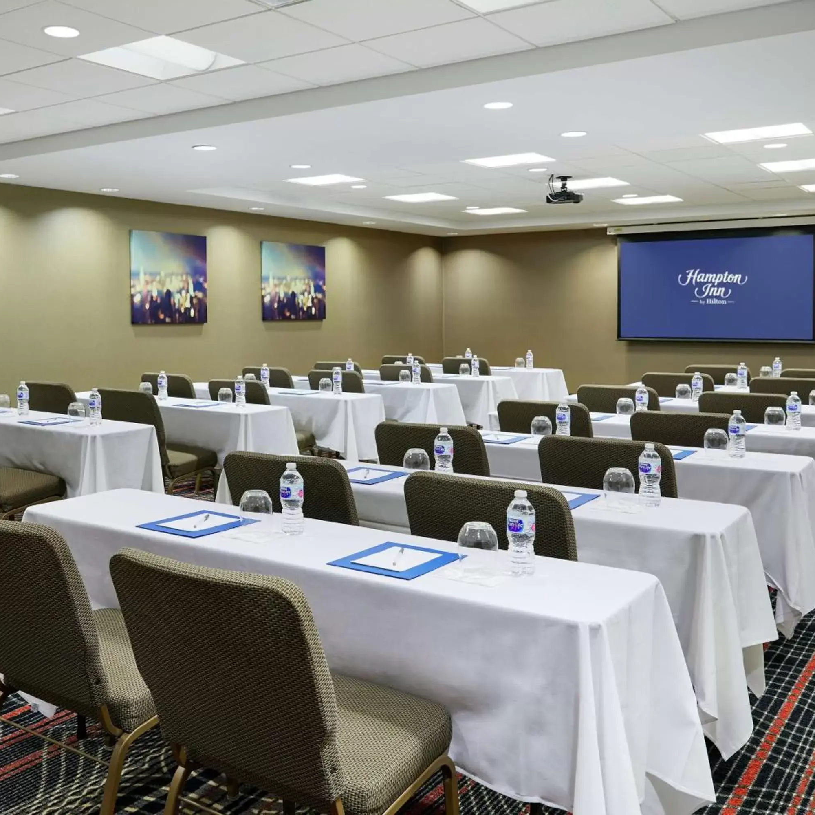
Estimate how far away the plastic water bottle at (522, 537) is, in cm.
244.3
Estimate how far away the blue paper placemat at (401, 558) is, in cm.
254.1
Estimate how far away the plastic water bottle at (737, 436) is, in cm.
433.6
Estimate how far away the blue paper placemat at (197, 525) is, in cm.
305.5
